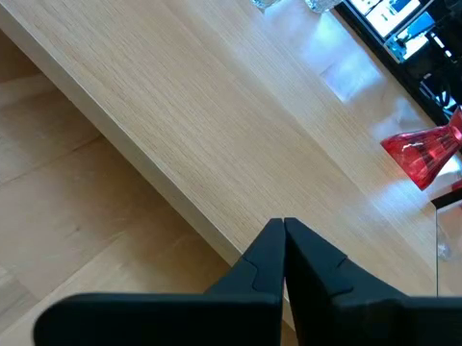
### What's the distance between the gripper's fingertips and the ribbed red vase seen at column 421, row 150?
26.5 cm

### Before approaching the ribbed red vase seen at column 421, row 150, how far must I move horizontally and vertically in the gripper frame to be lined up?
16.1 cm right, then 2.7 cm down

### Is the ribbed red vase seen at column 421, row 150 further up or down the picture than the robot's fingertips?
up

